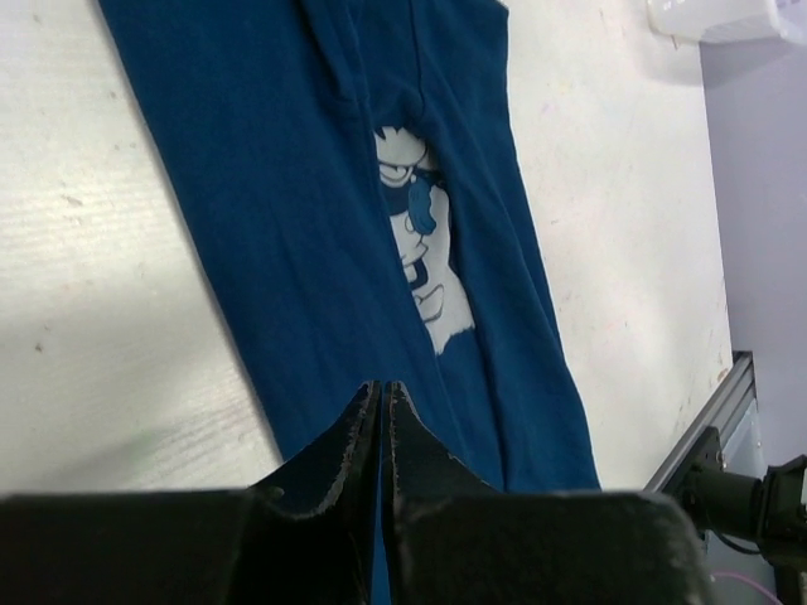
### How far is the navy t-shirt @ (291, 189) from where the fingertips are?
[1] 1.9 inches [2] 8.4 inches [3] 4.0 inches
[3]

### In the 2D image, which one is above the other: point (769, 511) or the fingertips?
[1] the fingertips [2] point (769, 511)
[1]

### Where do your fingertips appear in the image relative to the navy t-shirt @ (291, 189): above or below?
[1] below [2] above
[1]

